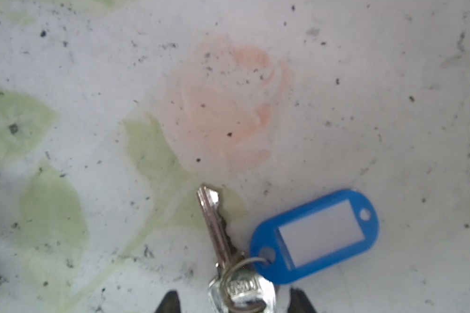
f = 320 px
**Question:** If y coordinates were measured upward from the bottom edge of the photo, which of the small silvery key located at <241, 292> or the blue-tagged key located at <316, 235> would have the larger y?
(A) the small silvery key (B) the blue-tagged key
**Answer:** (B)

**Question:** If someone meant to list the blue-tagged key located at <316, 235> and the small silvery key located at <241, 292> from left to right but mistakenly went right to left, which would they name first, the small silvery key located at <241, 292> or the blue-tagged key located at <316, 235>?
(A) the small silvery key (B) the blue-tagged key
**Answer:** (B)

**Question:** Which of the two gets the larger horizontal pixel coordinate, the small silvery key located at <241, 292> or the blue-tagged key located at <316, 235>?
(A) the small silvery key (B) the blue-tagged key
**Answer:** (B)

